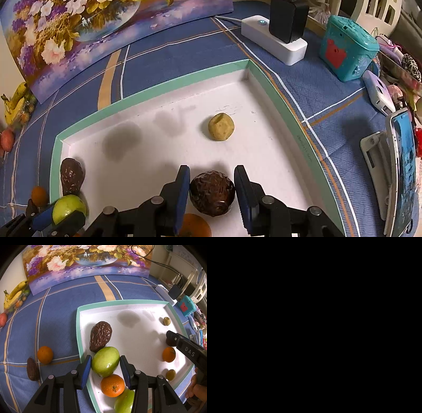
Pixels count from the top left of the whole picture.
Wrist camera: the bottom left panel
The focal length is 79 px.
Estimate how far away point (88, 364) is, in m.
0.092
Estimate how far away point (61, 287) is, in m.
0.223
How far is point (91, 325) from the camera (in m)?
0.165
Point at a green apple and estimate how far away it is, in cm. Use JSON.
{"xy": [105, 361], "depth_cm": 9.9}
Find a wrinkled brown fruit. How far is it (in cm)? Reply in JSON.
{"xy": [100, 336], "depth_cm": 12.8}
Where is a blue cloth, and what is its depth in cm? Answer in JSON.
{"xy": [62, 317], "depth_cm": 17.0}
